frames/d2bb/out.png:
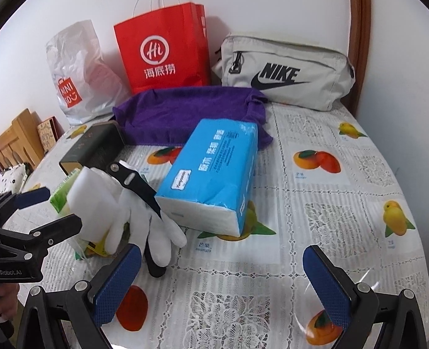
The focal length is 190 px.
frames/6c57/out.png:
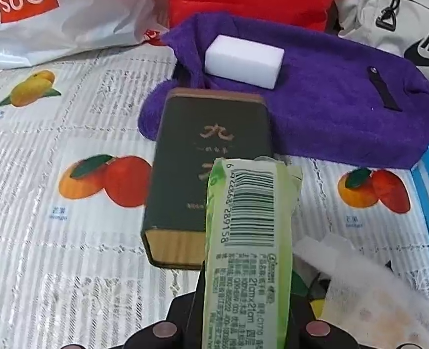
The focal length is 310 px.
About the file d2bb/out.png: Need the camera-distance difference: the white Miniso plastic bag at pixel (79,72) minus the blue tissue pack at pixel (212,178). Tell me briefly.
18cm farther.

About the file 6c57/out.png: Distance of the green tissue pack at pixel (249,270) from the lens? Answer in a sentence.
It's roughly 8cm from the lens.

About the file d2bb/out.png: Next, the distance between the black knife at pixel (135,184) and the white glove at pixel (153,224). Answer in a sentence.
That's roughly 5cm.

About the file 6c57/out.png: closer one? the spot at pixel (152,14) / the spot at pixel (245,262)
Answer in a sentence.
I'd say the spot at pixel (245,262).

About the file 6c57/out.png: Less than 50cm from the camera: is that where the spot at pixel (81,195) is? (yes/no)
Yes.

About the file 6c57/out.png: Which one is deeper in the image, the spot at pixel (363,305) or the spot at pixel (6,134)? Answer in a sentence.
That would be the spot at pixel (6,134).

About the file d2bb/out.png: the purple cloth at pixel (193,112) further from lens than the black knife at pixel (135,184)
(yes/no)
Yes.

